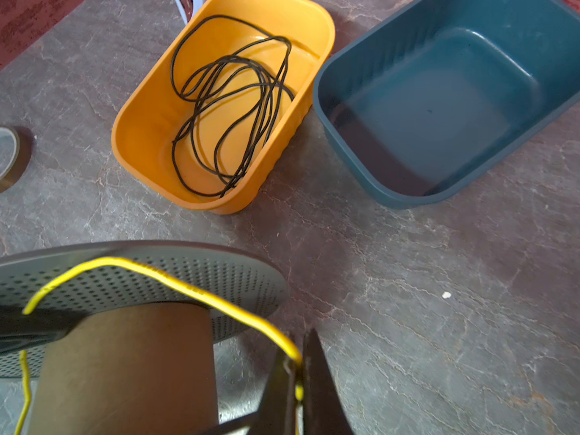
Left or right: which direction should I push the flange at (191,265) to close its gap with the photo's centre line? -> right
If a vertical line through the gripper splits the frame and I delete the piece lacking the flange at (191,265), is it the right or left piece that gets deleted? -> right
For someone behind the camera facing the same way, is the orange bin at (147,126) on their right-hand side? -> no
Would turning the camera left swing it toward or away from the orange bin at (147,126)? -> toward
